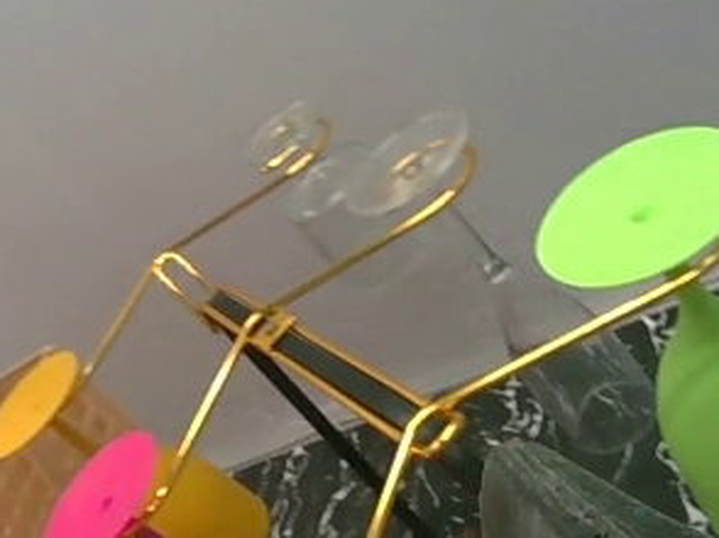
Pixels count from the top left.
Q: What's the distance to the spot at (465, 429) from the camera position in cm?
A: Around 33.1 cm
Q: Can you tell how far the spot at (223, 265) is from the camera in cm?
A: Around 81.6 cm
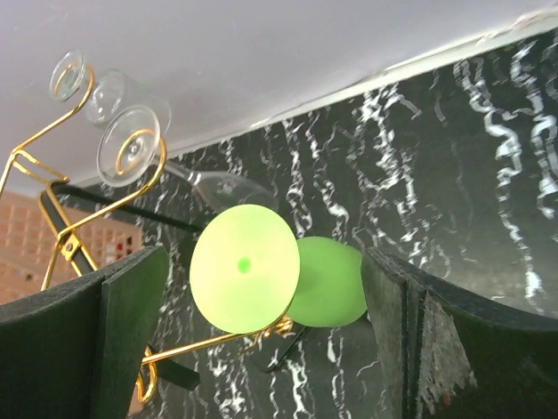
Q: What's the distance to the spot at (385, 240) from the camera position in cm?
A: Around 45.2 cm
Q: Can you tell how far the spot at (448, 180) is from the camera in cm?
A: Around 43.4 cm
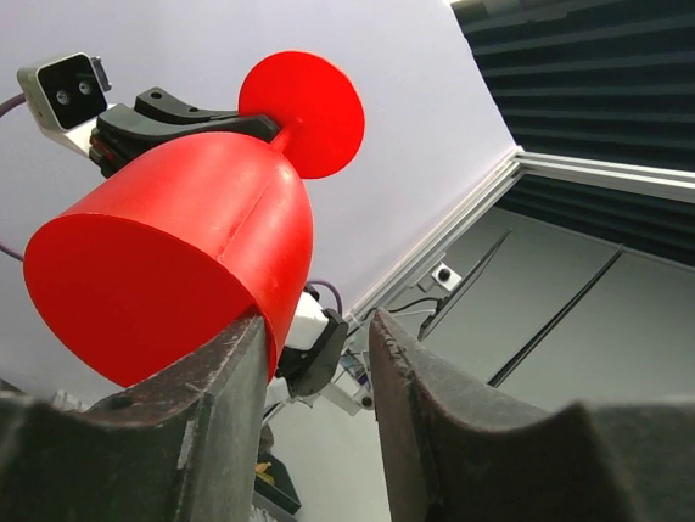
Q: What's the distance to the spot at (282, 332) from the camera position in cm?
A: Around 15.4 cm
Q: Can you tell how far the spot at (183, 242) is from the camera in cm?
A: Around 12.9 cm
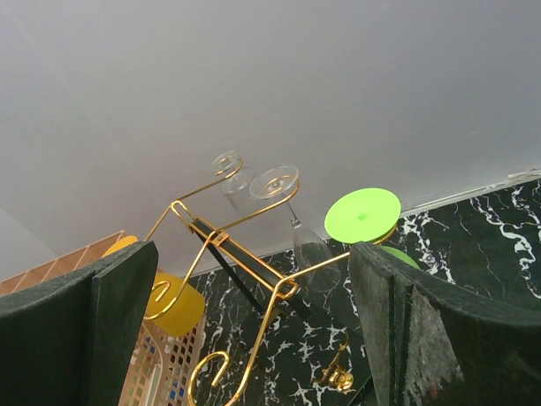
Q: What's the distance to the spot at (14, 369) from the camera position in cm?
A: Around 6.6 cm
Q: Can you tell how far the spot at (402, 103) is from the camera in cm?
A: Around 61.3 cm
